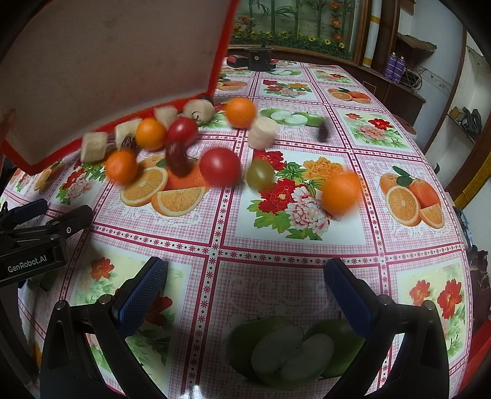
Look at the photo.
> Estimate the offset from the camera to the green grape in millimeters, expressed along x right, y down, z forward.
[12, -22, 134]
